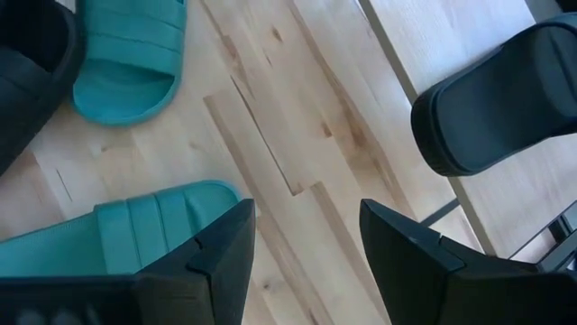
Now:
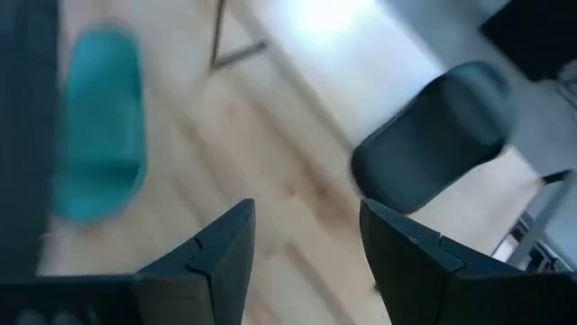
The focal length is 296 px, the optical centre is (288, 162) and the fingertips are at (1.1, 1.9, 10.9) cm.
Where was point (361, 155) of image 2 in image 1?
[429, 105]
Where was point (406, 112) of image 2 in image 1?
[487, 62]
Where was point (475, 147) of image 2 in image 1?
[556, 116]
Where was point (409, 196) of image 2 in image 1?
[472, 157]
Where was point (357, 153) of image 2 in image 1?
[426, 99]
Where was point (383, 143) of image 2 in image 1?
[454, 93]
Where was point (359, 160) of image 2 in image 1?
[427, 106]
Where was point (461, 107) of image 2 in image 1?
[548, 70]
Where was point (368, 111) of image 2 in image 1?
[442, 54]
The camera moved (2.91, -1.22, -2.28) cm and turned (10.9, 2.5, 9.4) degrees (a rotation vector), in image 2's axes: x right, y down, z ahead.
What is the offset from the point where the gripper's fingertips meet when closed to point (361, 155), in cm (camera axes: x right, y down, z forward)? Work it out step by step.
In image 1: (429, 105)
Lens distortion: small
Without the rotation = (429, 105) rotated by (-10.9, -2.5, -9.4) degrees = (404, 142)
Shift in x = 404 - 361 = 43 px
Pixels from centre = 404 - 288 = 116 px
Depth = (focal length * move right - pixels from centre * move ahead) / shift = (296 * 2.91 - 116 * (-2.28)) / 43 = (861.36 - (-264.48)) / 43 = 1125.84 / 43 = 26.2 cm
Right of the camera = (x - centre x) * depth / focal length = (361 - 288) * 26.2 / 296 = 6.5 cm
Down from the camera = (y - centre y) * depth / focal length = (155 - 162) * 26.2 / 296 = -0.6 cm
From the fingertips = (right, down, depth) - fingertips = (6.5, -0.6, 26.2) - (1.1, 1.9, 10.9) = (5.4, -2.5, 15.3) cm
Would closing now pinch that exact spot? no
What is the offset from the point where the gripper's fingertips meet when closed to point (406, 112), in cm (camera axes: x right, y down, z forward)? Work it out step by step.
In image 1: (487, 62)
Lens distortion: small
Without the rotation = (487, 62) rotated by (-10.9, -2.5, -9.4) degrees = (446, 96)
Shift in x = 446 - 406 = 40 px
Pixels from centre = 446 - 288 = 158 px
Depth = (focal length * move right - pixels from centre * move ahead) / shift = (296 * 2.91 - 158 * (-2.28)) / 40 = (861.36 - (-360.24)) / 40 = 1221.6 / 40 = 30.5 cm
Right of the camera = (x - centre x) * depth / focal length = (406 - 288) * 30.5 / 296 = 12.2 cm
Down from the camera = (y - centre y) * depth / focal length = (112 - 162) * 30.5 / 296 = -5.2 cm
From the fingertips = (right, down, depth) - fingertips = (12.2, -5.2, 30.5) - (1.1, 1.9, 10.9) = (11.1, -7.1, 19.6) cm
Would closing now pinch that exact spot? no
